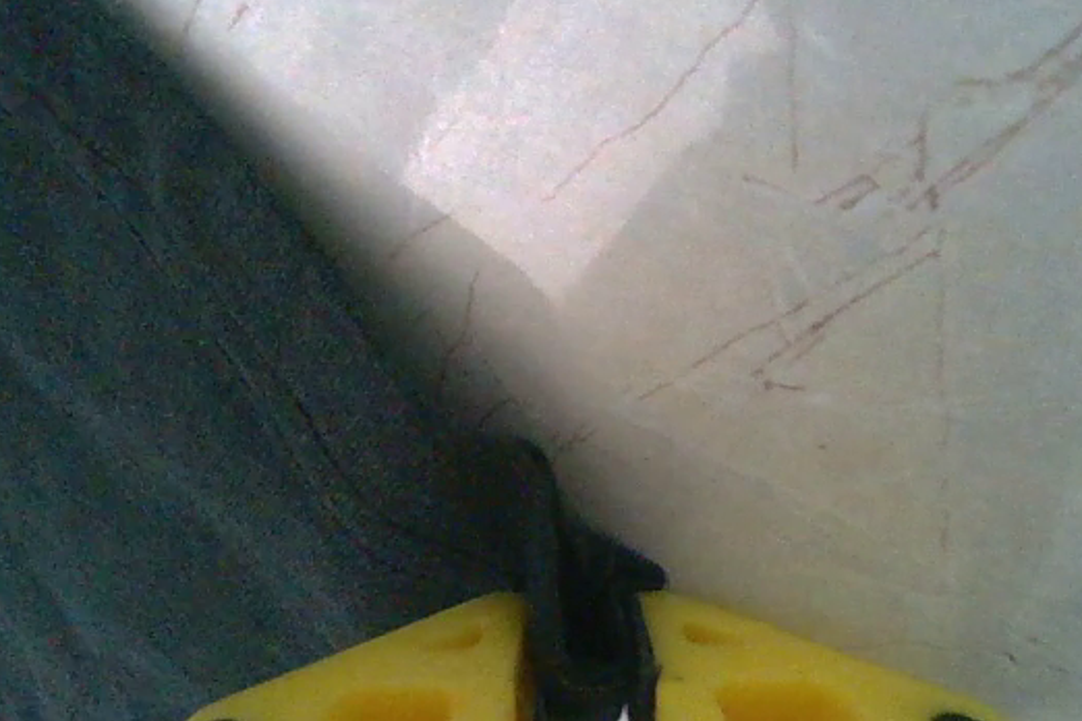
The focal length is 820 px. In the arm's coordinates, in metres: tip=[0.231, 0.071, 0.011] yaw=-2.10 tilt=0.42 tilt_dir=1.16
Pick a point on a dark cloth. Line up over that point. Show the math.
Dark cloth: at (185, 489)
Spot straight below the gripper: (581, 633)
Offset right in the picture ≈ -0.058 m
Offset up in the picture ≈ 0.003 m
Picture right, in the arm's axes = (cos(yaw), sin(yaw)) = (cos(-2.10), sin(-2.10)) = (-0.505, -0.863)
Picture up, in the arm's axes = (-sin(yaw), cos(yaw)) = (0.863, -0.505)
Move = offset right × picture right + offset up × picture up = -0.058 × (-0.505, -0.863) + 0.003 × (0.863, -0.505) = (0.032, 0.049) m
Target = tip + move = (0.231, 0.071) + (0.032, 0.049) = (0.263, 0.120) m
Distance to move = √(0.032² + 0.049²) = 0.059 m
Lined up before the move (within 0.02 m)? 0.059 ≥ 0.02, so no
